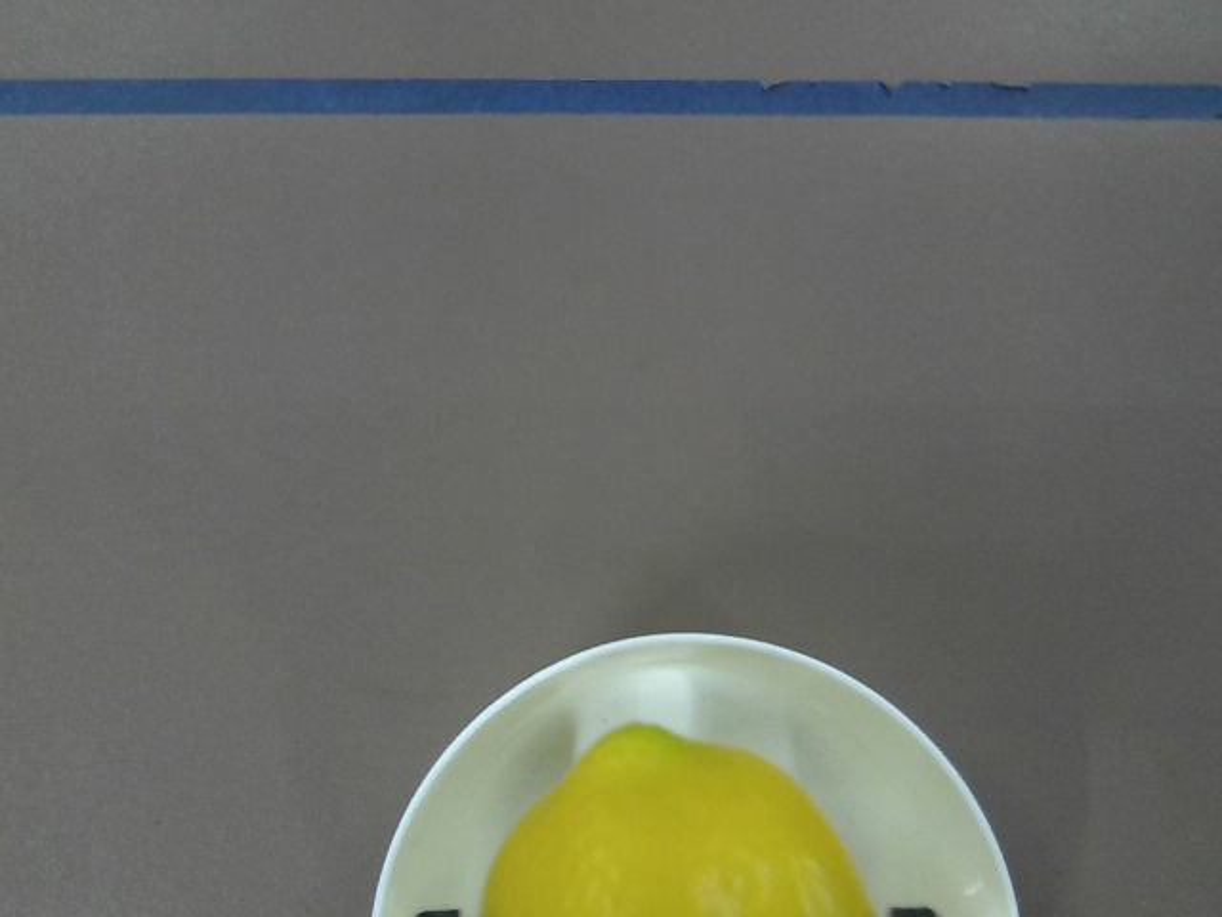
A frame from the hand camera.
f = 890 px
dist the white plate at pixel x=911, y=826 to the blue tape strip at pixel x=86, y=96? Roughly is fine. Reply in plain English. About 277 millimetres apart.
